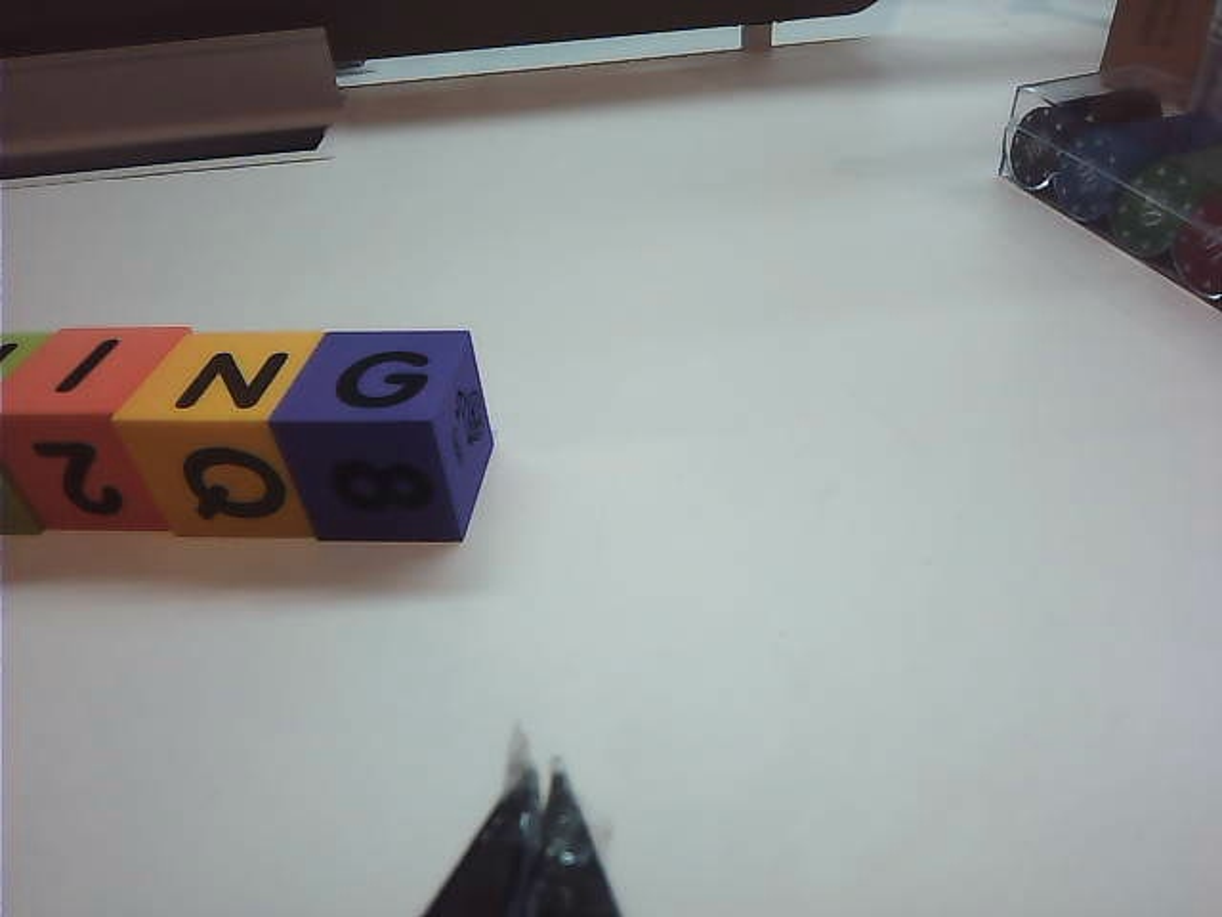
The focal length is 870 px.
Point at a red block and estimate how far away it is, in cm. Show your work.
Position in the image: (69, 463)
Edge pixels: (94, 329), (94, 528)
Apparent size = 528 − 329 = 199 px
Actual size ≈ 7.5 cm
Depth = focal length × actual size ÷ apparent size = 870 × 7.5 ÷ 199 = 32.8 cm
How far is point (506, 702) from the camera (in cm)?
25.1
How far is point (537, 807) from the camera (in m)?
0.089
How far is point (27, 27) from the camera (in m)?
0.646
